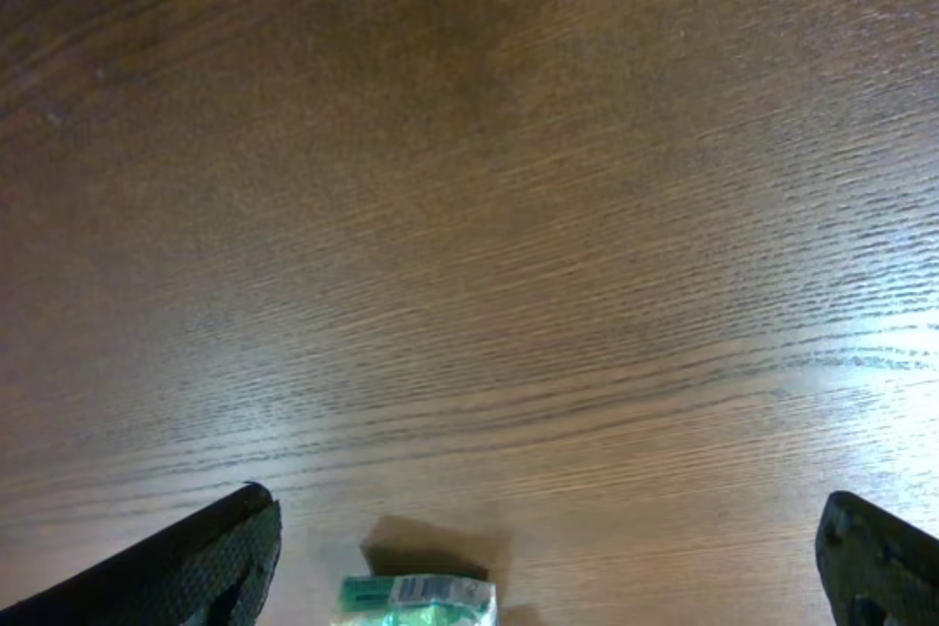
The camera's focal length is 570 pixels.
How far away from the fingertips is the green packet at (433, 599)? [centimetres] Digits only.
=> 19.0
